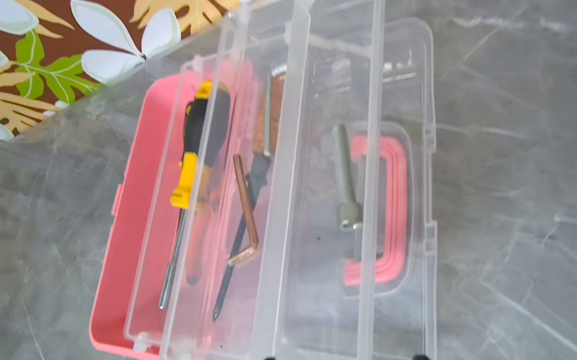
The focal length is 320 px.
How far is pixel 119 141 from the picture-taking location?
55.4 cm

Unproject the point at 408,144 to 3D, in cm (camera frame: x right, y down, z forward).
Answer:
(11.3, -3.1, 28.5)

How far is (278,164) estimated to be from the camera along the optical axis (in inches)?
8.17

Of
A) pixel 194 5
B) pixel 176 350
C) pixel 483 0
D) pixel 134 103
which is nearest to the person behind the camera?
pixel 176 350

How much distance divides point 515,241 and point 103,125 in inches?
24.26

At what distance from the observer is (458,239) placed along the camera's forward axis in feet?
0.781

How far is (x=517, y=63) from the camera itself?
25.1 centimetres

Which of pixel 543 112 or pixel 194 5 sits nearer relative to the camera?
pixel 543 112

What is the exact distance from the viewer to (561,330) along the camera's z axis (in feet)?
0.608

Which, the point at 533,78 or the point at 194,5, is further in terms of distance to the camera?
the point at 194,5

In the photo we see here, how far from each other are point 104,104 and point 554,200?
0.659 m

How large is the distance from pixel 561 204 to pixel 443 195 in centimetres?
8.4

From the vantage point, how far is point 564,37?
0.774 feet

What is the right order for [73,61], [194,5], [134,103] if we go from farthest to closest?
[73,61], [134,103], [194,5]

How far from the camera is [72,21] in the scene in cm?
56.0

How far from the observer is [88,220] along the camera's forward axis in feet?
1.752

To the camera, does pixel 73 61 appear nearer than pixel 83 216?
No

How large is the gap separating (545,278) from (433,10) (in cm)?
25.7

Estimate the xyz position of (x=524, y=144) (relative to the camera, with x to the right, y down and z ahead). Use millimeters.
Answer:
(188, -27, 230)

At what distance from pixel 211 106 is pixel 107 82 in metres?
0.523

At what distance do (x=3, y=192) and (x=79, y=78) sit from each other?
263 millimetres

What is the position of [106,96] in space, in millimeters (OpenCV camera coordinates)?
(-304, -133, 620)

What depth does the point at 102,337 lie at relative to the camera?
1.092ft
